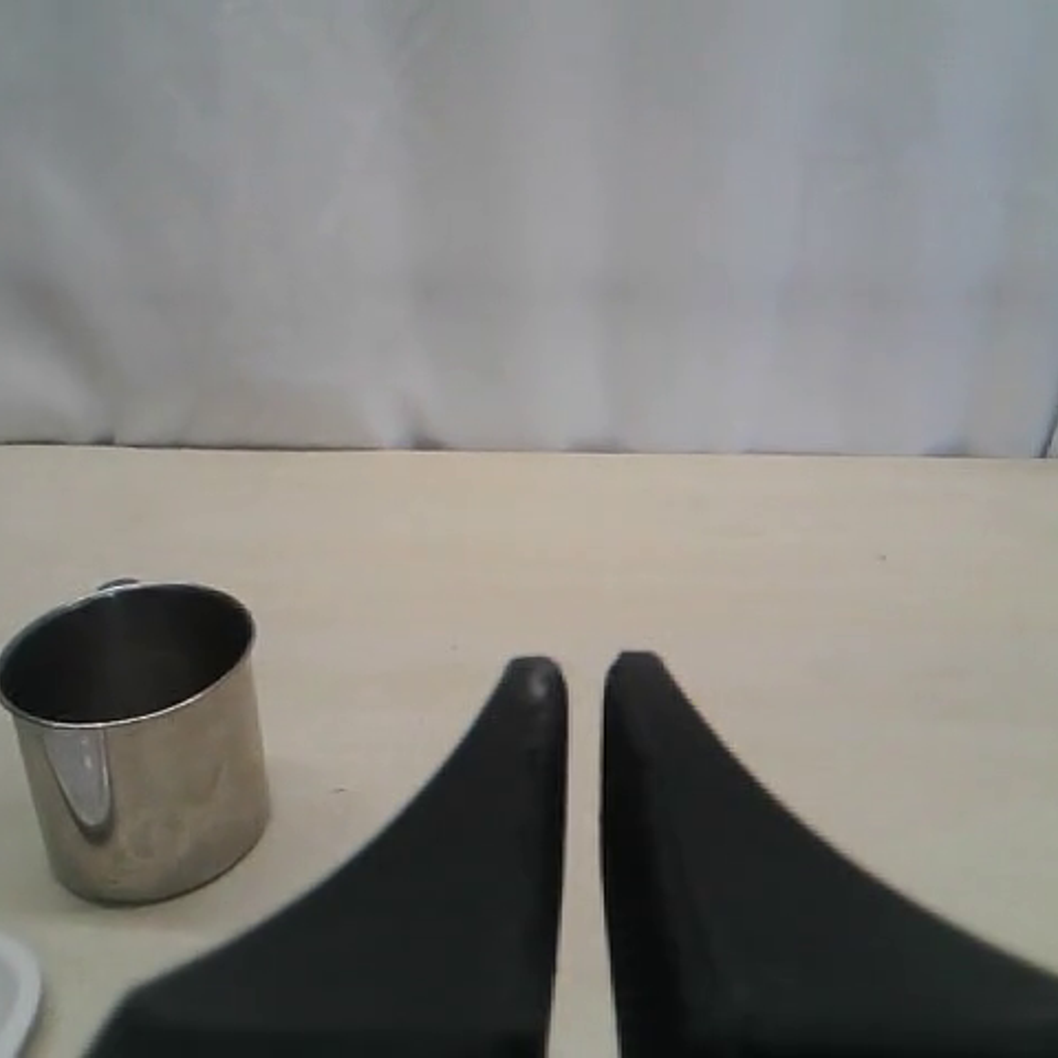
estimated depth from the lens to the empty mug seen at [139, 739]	0.350 metres
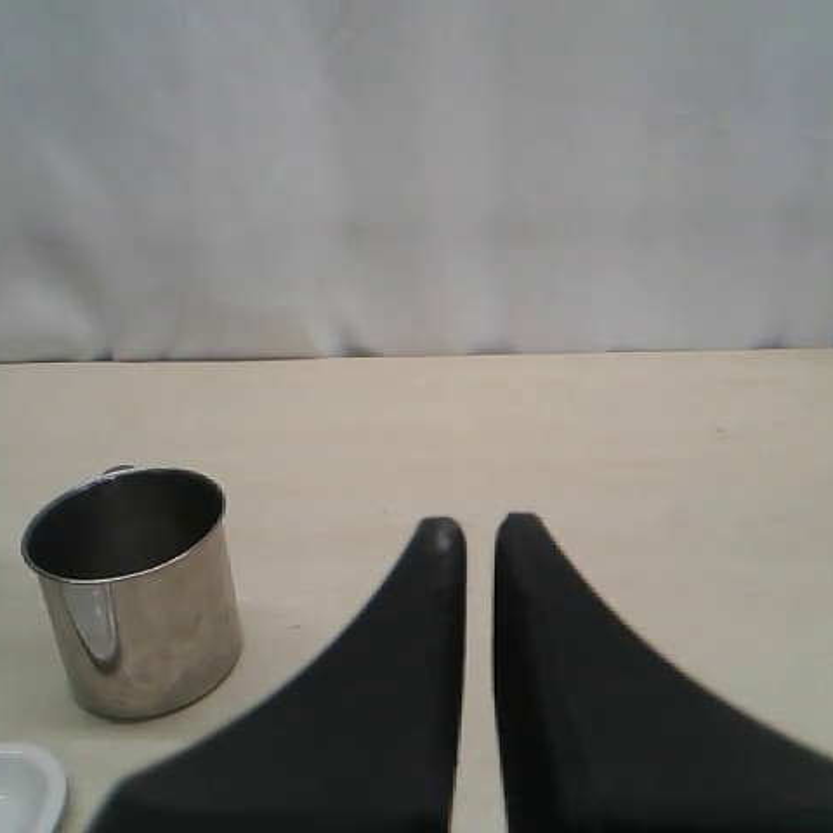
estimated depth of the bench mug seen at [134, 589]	0.343 metres
